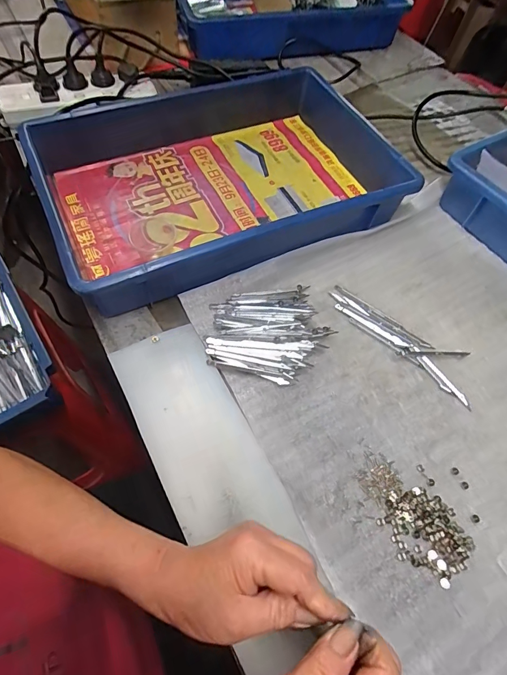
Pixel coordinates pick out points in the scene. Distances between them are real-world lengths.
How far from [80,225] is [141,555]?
15.44 inches

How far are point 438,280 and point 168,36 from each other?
0.591 meters

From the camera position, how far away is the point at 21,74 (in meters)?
0.614

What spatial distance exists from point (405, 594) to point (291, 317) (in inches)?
10.65

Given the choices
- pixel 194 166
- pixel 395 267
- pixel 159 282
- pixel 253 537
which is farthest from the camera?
pixel 194 166

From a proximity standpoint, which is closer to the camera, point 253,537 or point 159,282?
point 253,537

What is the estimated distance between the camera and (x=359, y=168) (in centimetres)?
53.9

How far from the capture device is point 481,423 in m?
0.390

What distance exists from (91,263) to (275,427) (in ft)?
0.947

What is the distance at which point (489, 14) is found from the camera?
1.332 meters

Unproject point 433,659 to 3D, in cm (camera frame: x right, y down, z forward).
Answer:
(13.6, 24.4, 29.0)

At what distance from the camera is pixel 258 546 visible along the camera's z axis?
23.4 cm

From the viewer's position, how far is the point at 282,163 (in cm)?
56.5

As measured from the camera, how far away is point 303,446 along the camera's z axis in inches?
14.60

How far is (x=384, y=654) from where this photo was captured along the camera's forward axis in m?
0.221

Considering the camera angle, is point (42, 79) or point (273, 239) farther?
point (42, 79)

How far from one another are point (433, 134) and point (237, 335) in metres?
0.495

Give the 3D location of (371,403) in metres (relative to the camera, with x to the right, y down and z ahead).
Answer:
(0.123, 0.069, 0.399)

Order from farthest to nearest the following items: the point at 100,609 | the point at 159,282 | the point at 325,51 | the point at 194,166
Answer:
the point at 325,51, the point at 194,166, the point at 159,282, the point at 100,609

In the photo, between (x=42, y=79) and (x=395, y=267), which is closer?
(x=395, y=267)

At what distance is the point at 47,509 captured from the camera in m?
0.269

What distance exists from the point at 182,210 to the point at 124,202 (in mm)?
78

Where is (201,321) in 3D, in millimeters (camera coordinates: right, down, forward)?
(-58, -18, 431)
